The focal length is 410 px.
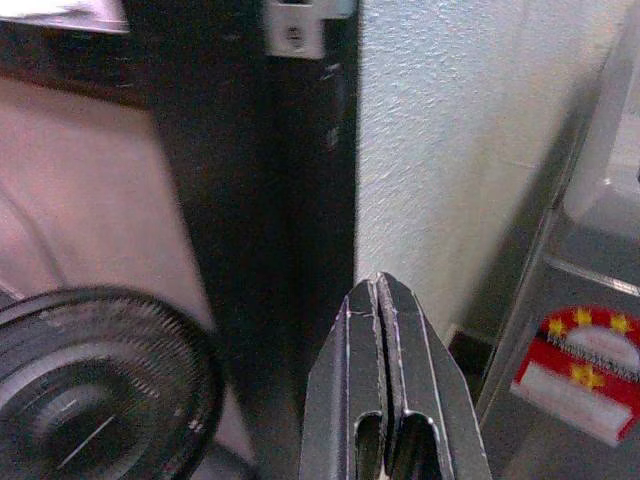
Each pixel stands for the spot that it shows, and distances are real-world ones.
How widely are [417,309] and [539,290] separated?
223 millimetres

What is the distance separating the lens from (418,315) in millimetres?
85

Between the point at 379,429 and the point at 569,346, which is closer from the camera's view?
the point at 379,429

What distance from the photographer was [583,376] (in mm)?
281

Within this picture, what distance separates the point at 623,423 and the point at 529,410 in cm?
6.0

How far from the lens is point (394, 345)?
0.079 metres

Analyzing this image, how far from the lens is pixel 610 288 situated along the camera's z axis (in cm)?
24.7

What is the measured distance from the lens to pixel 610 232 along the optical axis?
0.235 m

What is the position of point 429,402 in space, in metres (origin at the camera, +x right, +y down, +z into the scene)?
(0.018, 0.027, 0.068)

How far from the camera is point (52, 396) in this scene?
459 mm

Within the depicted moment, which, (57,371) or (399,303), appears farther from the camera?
(57,371)

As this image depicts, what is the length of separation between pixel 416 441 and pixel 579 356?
266 millimetres

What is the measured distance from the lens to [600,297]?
0.827 ft

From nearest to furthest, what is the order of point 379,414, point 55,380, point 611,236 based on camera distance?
point 379,414
point 611,236
point 55,380

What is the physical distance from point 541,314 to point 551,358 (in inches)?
1.46

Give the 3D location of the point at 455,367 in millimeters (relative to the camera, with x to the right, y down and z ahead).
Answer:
(24, 24, 75)

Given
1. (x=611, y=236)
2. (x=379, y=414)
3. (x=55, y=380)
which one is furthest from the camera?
(x=55, y=380)

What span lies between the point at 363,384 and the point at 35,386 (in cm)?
52.7

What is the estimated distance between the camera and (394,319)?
8.3cm

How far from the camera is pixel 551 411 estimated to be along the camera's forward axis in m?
0.311

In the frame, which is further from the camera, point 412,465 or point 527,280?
point 527,280

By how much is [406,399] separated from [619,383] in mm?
281

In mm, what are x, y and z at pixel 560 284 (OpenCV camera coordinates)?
(153, 29, 262)
